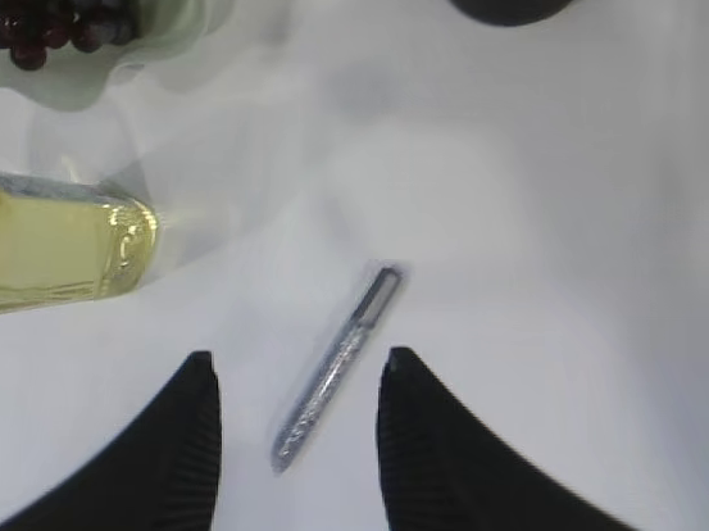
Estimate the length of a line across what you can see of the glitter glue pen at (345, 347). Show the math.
Actual span ≈ 12.9 cm
Edges: (273, 467), (394, 268)
Span in the image = √((394 − 273)² + (467 − 268)²) = 233 px
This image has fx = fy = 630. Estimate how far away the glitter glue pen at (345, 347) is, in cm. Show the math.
Distance = focal length × actual span ÷ span in the image = 630 × 12.9 ÷ 233 = 34.9 cm
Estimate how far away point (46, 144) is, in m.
0.408
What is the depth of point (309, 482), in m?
0.352
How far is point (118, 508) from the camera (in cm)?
7.0
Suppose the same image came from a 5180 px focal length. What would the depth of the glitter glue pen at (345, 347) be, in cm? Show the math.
Distance = focal length × actual span ÷ span in the image = 5180 × 12.9 ÷ 233 = 286.8 cm
